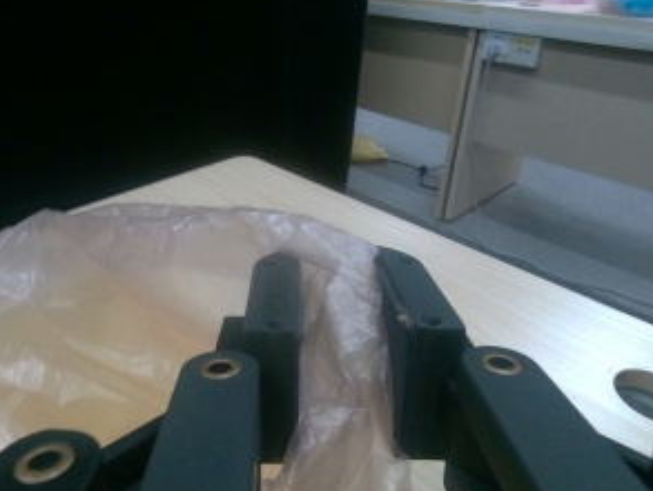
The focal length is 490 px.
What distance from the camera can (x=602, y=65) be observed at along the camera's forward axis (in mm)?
1386

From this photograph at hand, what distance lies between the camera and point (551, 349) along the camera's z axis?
388 mm

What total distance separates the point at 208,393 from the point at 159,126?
104.2 cm

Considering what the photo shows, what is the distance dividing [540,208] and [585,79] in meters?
0.72

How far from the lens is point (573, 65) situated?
142.8cm

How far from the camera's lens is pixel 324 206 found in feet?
1.88

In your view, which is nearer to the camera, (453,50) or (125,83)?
(125,83)

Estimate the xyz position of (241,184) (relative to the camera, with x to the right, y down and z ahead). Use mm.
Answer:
(-110, -79, 618)

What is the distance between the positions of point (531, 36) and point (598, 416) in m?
1.40

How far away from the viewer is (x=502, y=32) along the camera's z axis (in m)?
1.50

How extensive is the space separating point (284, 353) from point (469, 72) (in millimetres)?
1690

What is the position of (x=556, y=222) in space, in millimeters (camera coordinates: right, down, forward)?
(892, -91, 1964)

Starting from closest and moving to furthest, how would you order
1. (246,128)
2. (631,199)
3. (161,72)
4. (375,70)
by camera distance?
(161,72) → (246,128) → (375,70) → (631,199)

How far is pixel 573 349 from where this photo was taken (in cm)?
39.0

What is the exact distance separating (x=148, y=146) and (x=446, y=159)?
112.2 cm

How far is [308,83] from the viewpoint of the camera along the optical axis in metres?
1.35

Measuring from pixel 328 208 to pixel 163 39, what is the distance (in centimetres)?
62.0

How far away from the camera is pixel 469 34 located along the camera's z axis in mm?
1563

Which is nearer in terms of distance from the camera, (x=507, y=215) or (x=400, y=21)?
(x=400, y=21)

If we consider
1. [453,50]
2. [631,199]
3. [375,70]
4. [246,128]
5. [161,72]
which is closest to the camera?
[161,72]

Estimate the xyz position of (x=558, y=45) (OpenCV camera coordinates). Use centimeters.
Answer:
(65.6, -56.8, 143.4)

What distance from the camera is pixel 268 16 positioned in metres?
1.16
